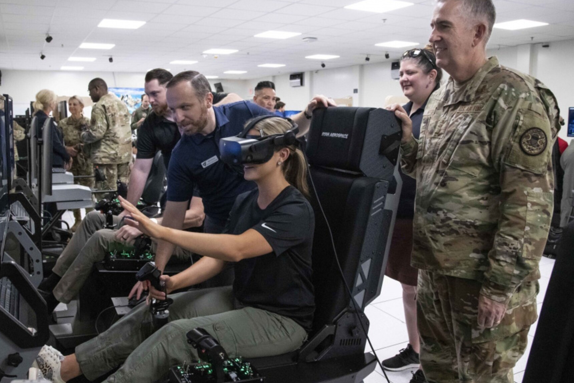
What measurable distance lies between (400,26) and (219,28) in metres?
3.04

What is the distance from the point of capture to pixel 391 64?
1232 centimetres

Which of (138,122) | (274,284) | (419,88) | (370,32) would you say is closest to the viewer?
(274,284)

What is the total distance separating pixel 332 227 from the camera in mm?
1699

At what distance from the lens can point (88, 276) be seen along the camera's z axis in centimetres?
262

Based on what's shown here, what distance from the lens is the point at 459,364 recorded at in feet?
5.04

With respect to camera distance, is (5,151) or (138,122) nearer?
(5,151)

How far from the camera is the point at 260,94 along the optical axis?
4737mm

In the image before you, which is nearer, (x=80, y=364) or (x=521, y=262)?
(x=521, y=262)

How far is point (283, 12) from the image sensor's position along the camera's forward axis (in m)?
7.01

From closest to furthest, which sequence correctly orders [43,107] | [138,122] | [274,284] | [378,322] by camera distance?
[274,284]
[378,322]
[43,107]
[138,122]

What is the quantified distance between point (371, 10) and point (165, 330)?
20.9 ft

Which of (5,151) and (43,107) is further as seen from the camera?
(43,107)

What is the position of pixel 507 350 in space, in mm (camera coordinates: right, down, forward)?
(663, 479, 1479)

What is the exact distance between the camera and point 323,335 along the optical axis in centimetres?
159

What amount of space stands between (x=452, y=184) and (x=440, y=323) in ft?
1.57

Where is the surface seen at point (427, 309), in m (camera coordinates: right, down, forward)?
(0.48, 0.40, 1.67)

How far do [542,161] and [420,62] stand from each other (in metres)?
1.01

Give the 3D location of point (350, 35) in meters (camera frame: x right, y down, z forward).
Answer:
(1.16, -2.88, 9.03)

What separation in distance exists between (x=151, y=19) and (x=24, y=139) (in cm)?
294

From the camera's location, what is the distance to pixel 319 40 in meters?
9.56

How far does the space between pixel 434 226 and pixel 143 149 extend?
6.85 ft

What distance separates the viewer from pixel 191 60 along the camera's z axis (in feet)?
42.6
